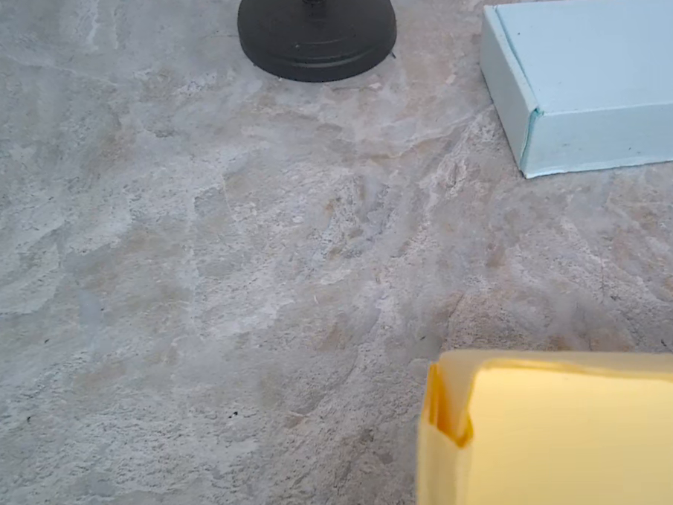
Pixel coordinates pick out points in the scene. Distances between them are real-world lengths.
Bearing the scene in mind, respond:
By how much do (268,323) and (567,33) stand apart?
0.825 feet

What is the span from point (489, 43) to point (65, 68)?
0.292m

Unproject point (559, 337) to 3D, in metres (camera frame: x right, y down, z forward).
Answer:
(0.115, 0.041, 0.239)

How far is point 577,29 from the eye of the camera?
31.8 cm

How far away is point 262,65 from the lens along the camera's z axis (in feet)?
1.273

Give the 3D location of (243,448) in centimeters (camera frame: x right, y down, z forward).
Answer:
(-4.0, 8.3, 22.8)

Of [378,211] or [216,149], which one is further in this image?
[216,149]

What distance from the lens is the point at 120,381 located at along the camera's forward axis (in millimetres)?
256

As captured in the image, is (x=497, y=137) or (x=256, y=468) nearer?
(x=256, y=468)

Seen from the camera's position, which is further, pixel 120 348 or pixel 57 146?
pixel 57 146

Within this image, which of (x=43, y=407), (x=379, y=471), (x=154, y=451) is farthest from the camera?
(x=43, y=407)

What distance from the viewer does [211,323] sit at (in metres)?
0.270

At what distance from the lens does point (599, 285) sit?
0.832 feet

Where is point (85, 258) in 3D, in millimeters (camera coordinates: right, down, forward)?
(-131, 6, 304)

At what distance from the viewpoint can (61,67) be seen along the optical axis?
410mm

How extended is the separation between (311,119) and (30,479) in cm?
24.1

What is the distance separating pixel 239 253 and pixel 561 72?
0.213m

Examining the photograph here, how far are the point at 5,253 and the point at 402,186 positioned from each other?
8.63 inches

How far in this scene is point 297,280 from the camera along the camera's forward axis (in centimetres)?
27.9

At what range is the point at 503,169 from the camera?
31.2 centimetres

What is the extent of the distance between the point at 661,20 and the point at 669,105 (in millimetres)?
79

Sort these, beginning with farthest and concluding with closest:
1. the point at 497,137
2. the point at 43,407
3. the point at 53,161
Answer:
the point at 53,161, the point at 497,137, the point at 43,407

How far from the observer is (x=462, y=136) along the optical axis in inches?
13.12
